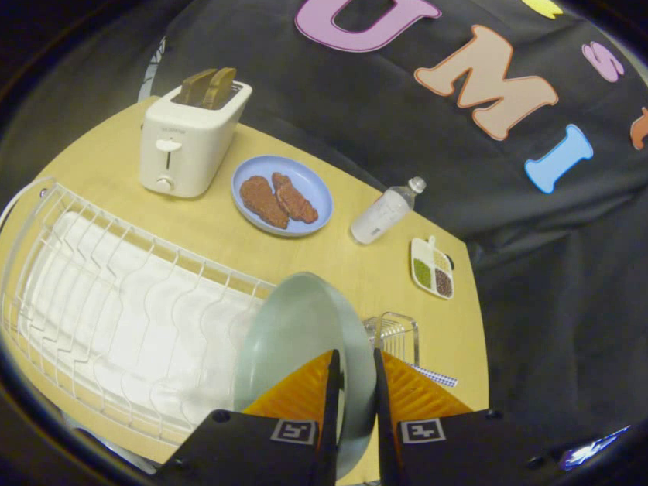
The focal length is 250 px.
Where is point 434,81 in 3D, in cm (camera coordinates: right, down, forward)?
(26.8, -50.4, 49.5)

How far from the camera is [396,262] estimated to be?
0.57m

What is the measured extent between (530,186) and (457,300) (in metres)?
0.54

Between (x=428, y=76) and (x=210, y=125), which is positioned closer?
(x=210, y=125)

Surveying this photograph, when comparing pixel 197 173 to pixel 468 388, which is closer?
pixel 197 173

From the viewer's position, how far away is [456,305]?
0.59 m

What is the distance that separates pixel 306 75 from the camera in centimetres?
54.7

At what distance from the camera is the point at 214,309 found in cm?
30.9

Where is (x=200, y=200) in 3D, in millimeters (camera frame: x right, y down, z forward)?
(-221, -86, 407)

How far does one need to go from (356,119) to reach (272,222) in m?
0.46

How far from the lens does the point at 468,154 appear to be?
2.104ft

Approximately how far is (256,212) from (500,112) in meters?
0.72

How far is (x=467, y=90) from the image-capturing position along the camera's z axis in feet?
1.60

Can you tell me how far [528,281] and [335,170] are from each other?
93.1 cm

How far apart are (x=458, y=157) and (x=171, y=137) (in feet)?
2.43

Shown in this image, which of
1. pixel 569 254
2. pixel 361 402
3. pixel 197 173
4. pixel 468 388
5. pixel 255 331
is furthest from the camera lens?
pixel 569 254

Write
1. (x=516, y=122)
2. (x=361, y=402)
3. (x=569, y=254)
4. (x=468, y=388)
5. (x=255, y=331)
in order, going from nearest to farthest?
(x=361, y=402), (x=255, y=331), (x=468, y=388), (x=516, y=122), (x=569, y=254)

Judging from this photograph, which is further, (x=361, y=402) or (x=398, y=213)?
(x=398, y=213)

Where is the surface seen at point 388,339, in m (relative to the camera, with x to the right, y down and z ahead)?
(0.116, 0.208, 0.433)

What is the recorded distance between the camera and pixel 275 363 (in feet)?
0.75

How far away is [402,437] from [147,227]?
423mm

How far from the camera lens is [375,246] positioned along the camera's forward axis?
0.56 metres

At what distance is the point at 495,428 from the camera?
0.04 metres
